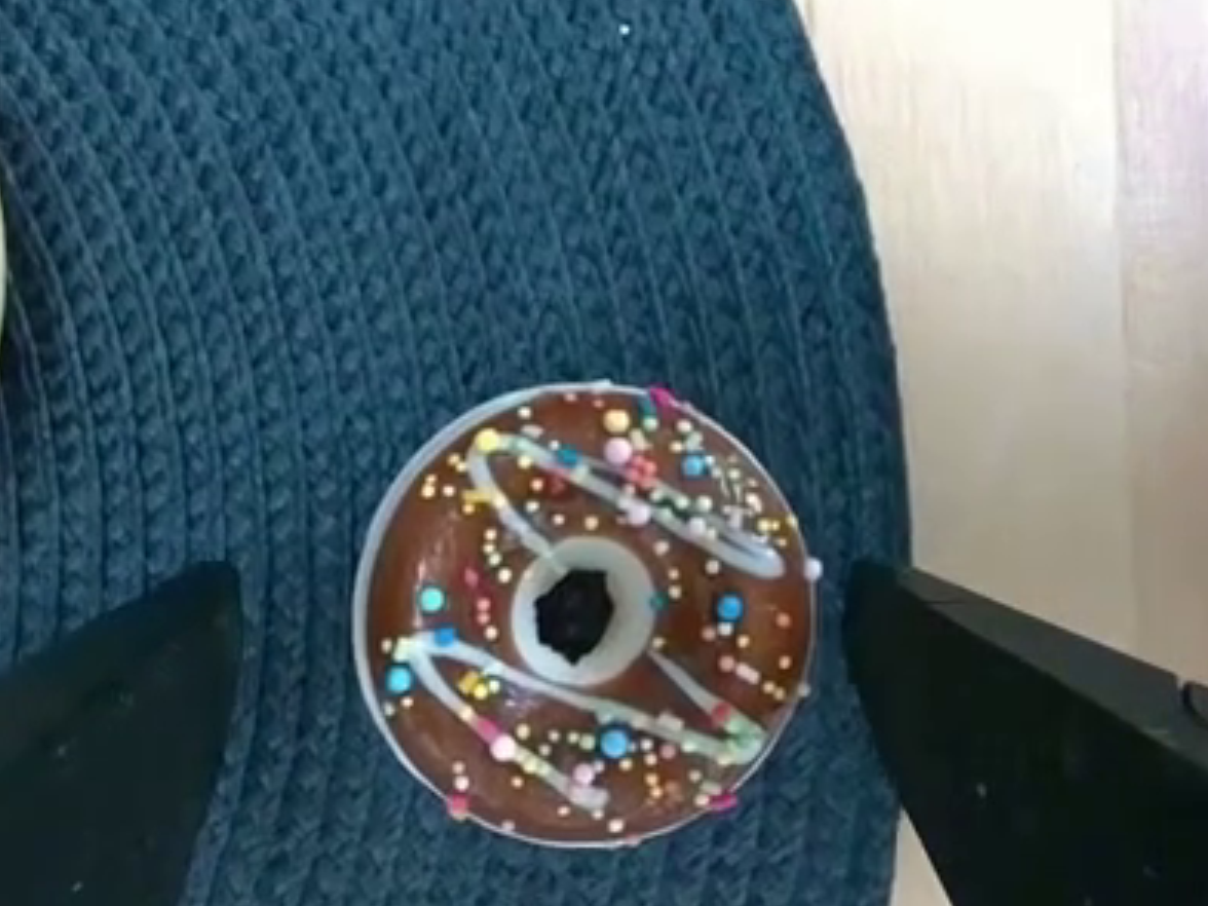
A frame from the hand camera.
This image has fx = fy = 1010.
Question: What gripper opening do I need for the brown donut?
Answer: Approx. 1.8 inches

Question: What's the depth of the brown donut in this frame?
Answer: Approx. 4.1 inches

